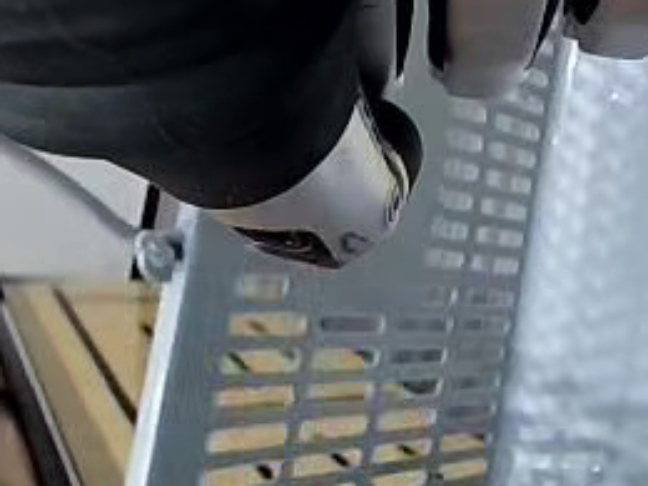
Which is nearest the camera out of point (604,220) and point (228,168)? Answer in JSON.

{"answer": "point (228,168)"}

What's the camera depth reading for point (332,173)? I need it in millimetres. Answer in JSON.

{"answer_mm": 98}

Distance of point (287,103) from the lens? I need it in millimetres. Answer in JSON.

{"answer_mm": 76}

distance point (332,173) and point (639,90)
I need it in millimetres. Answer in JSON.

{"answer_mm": 277}

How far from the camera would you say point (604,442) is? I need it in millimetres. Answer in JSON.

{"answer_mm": 320}

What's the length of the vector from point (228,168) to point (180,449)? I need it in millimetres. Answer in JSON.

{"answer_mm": 215}

